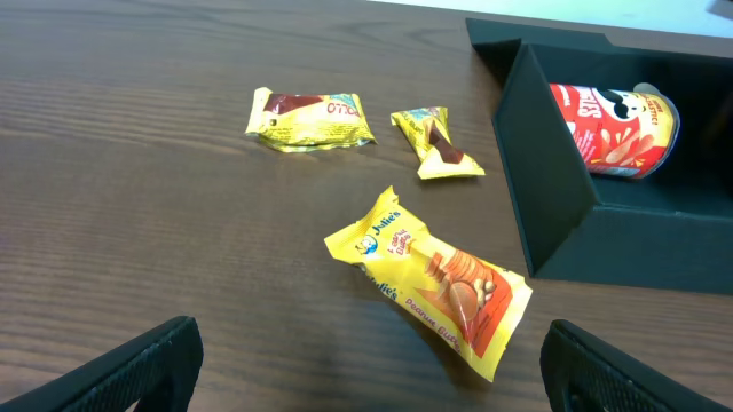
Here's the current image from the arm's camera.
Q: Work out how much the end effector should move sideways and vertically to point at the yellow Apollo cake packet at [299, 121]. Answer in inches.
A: 2.2 left, 0.1 up
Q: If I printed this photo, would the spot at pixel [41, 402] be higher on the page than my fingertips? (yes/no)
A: no
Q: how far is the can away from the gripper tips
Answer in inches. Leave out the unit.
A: 10.8
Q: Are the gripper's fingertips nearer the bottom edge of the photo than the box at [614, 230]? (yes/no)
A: yes
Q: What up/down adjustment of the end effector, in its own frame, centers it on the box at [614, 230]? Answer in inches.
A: 1.2 down
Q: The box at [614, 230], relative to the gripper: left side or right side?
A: right
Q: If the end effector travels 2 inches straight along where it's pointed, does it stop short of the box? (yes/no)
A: yes
